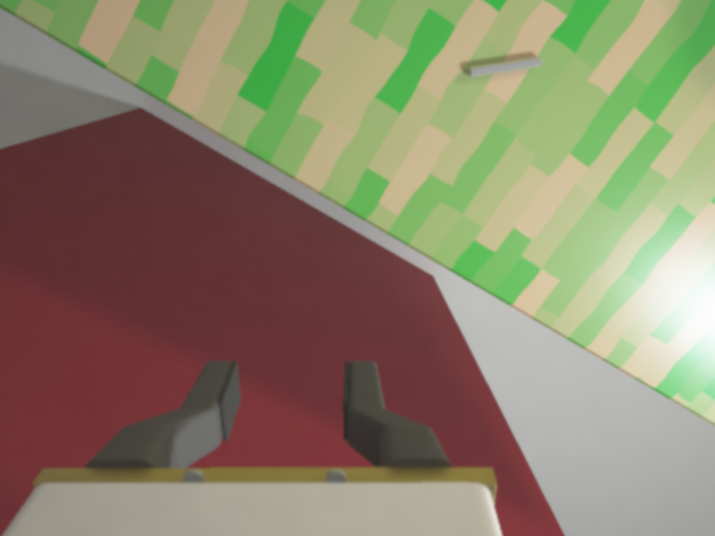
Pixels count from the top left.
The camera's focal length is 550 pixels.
Q1. Does the surface at (640, 368) sit beyond the 0.8 m mark from the camera?
A: No B: Yes
A1. A

Q2. How far away from the viewer does the surface at (491, 286) sit?
A: 0.314 m B: 0.620 m C: 0.441 m
A2. A

Q3. Quick one: the surface at (616, 190) or the surface at (96, 133), which is farther out from the camera?
A: the surface at (96, 133) B: the surface at (616, 190)
A3. A

Q4. What's the length of the vector from the surface at (96, 133) to the surface at (640, 337)?
A: 1.054 m B: 1.625 m C: 0.684 m D: 2.505 m
A4. C

